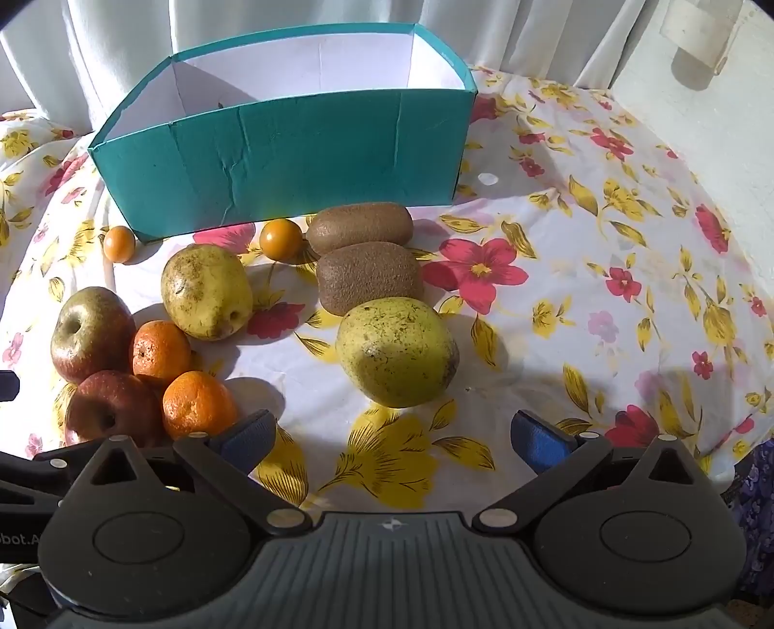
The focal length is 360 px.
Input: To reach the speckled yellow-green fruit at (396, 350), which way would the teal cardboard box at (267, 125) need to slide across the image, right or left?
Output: right
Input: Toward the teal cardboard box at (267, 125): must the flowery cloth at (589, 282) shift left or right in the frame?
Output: left
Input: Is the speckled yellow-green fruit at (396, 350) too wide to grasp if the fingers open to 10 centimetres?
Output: no
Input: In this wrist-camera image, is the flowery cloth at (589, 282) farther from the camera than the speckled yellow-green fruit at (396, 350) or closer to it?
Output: farther
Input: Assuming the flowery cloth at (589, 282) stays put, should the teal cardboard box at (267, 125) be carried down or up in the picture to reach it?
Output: down
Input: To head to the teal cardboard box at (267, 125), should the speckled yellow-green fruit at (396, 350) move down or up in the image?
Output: up
